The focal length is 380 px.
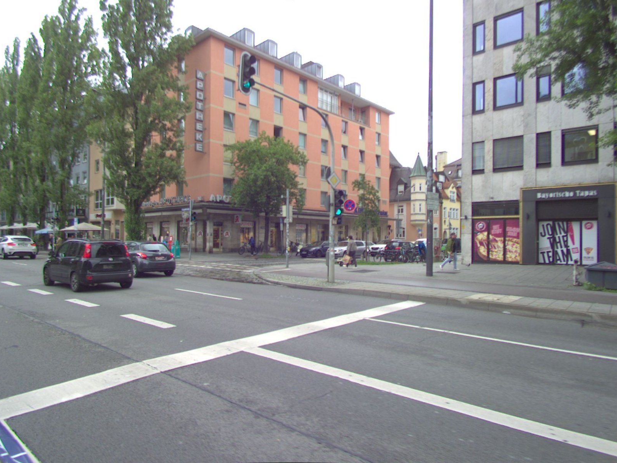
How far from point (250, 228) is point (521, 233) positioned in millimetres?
22930

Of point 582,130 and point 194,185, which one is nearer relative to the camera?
point 582,130

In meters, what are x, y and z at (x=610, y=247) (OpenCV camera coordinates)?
(13.76, 0.71, 18.16)

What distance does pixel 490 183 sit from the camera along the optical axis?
21.5 m

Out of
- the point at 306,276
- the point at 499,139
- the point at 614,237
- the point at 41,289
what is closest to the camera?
the point at 41,289

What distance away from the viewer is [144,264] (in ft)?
35.3

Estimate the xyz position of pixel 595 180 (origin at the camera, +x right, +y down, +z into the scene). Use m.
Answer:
(13.46, -2.32, 18.68)

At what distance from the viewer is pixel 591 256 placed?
750 inches

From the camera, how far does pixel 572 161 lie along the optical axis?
63.8 ft

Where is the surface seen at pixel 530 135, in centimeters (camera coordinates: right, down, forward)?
(1143, -482, 2037)

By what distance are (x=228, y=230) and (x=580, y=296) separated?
27893 millimetres

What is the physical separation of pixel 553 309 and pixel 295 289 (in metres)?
6.85

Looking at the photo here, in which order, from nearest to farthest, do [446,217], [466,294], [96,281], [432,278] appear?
1. [96,281]
2. [466,294]
3. [432,278]
4. [446,217]

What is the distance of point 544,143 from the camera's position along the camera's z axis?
20.1m

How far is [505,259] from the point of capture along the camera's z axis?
20994mm

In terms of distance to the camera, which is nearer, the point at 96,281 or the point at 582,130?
the point at 96,281

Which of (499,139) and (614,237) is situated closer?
(614,237)

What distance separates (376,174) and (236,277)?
127 feet

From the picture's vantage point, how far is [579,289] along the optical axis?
11.5 m

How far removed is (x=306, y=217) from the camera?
130 feet

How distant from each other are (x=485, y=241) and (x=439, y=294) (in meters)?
13.1

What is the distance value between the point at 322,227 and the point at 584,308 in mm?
37034

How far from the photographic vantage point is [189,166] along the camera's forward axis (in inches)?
1361
